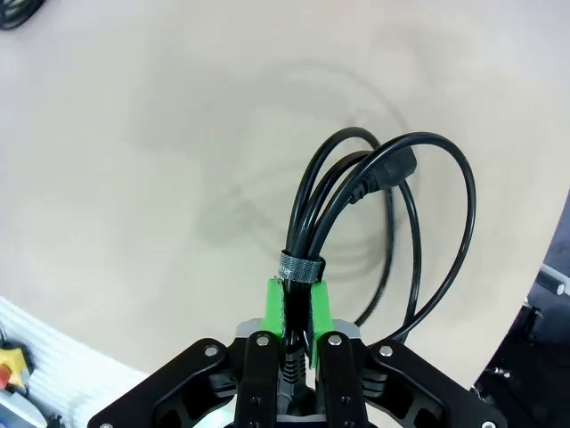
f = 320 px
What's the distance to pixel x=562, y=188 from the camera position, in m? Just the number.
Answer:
0.257
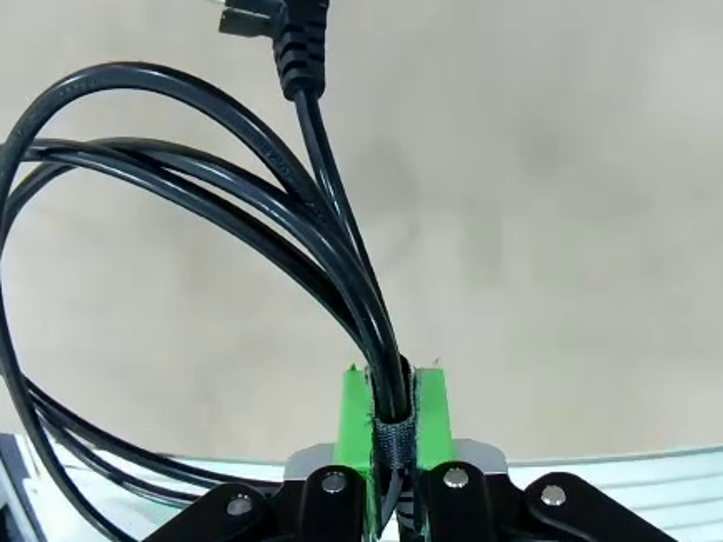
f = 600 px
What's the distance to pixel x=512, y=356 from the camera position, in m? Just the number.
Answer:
0.305
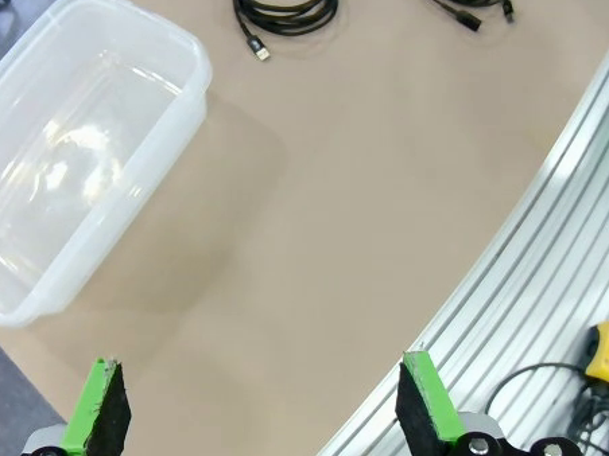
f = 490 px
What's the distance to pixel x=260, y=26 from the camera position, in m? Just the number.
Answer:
0.563
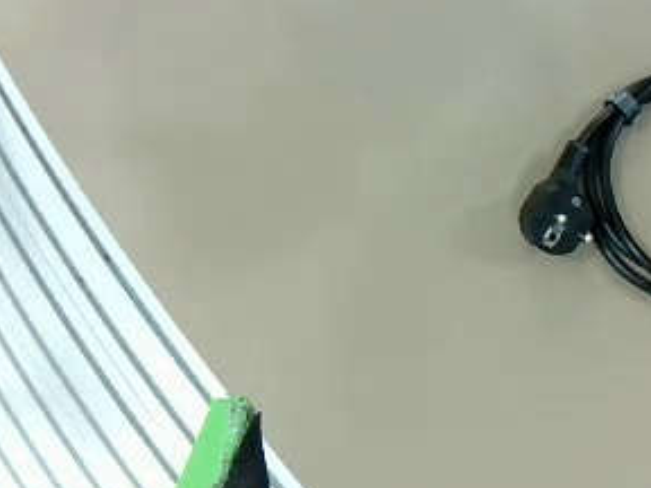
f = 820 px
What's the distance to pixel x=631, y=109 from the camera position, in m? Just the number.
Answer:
0.440
